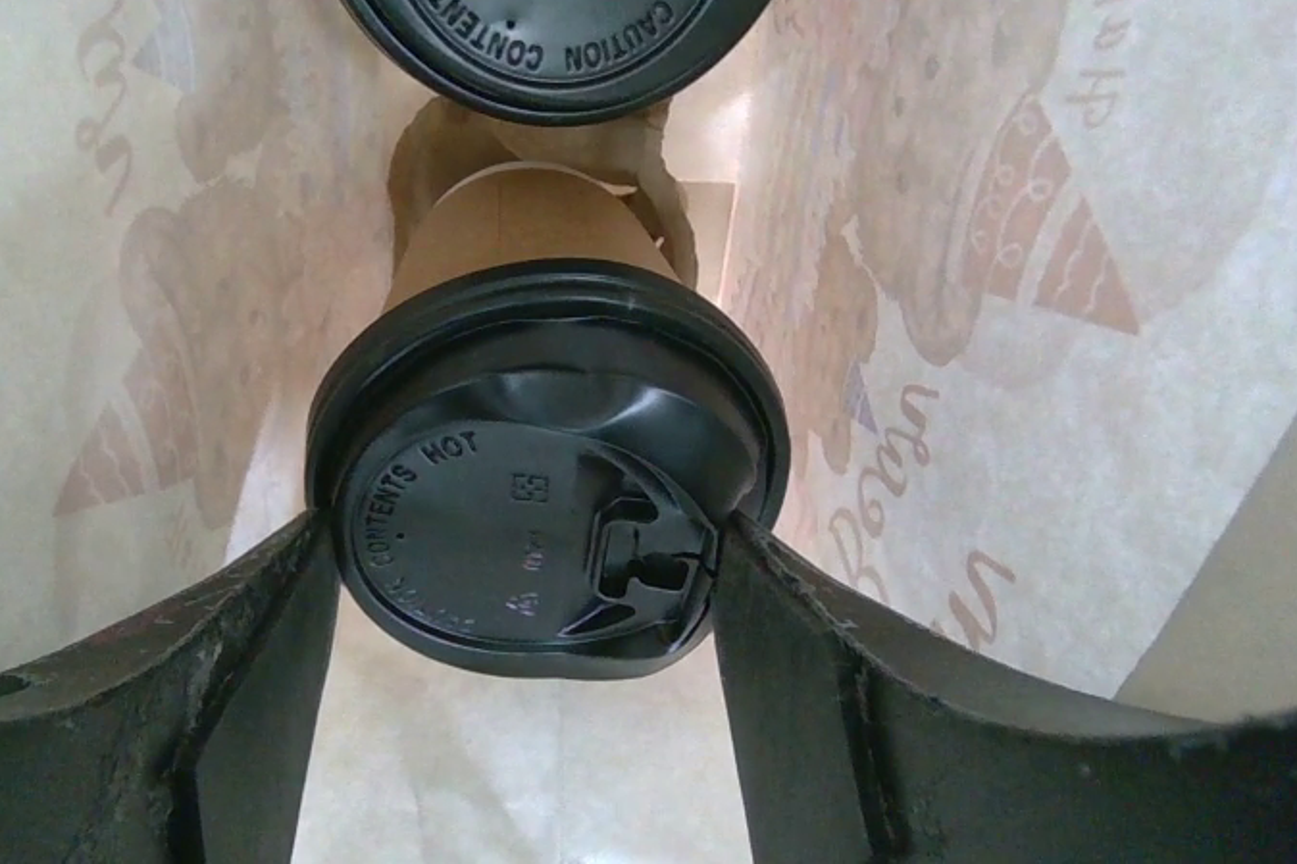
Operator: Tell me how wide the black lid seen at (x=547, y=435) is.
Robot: 8.1 cm
